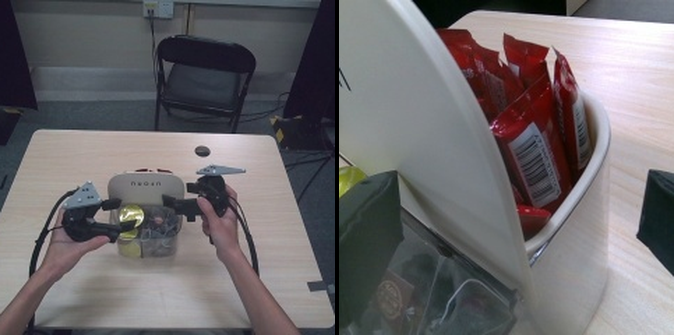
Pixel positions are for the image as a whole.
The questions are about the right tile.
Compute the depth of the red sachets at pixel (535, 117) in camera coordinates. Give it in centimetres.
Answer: 10cm
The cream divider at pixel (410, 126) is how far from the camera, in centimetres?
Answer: 7cm
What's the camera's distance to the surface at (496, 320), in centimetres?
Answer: 10cm
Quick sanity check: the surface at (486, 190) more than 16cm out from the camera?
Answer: nope
